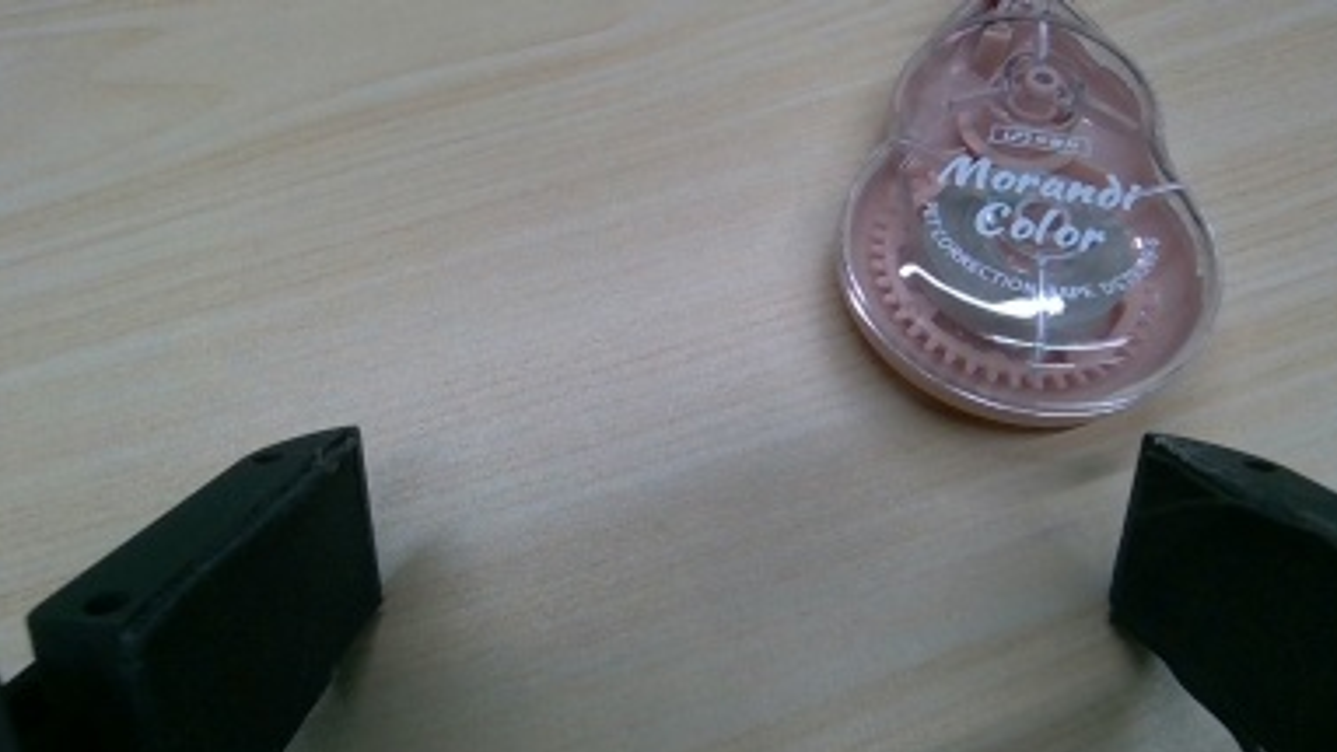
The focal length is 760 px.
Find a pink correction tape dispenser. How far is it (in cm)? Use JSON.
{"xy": [1027, 271], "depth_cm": 10.2}
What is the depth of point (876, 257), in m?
0.108
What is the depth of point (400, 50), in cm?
14.4
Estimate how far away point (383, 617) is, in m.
0.096
